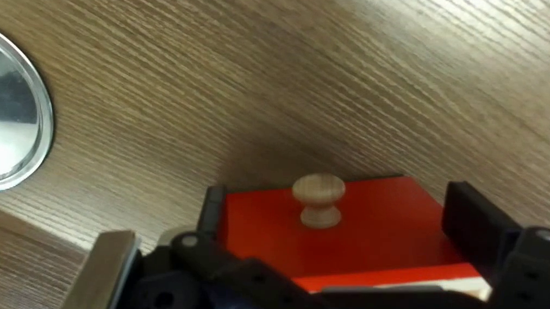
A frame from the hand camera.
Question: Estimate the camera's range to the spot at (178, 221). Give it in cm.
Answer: The spot at (178, 221) sits about 24.0 cm away.

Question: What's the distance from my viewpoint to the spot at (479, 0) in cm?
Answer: 19.9 cm.

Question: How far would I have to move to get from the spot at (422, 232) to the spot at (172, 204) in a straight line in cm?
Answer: They're about 14.1 cm apart.

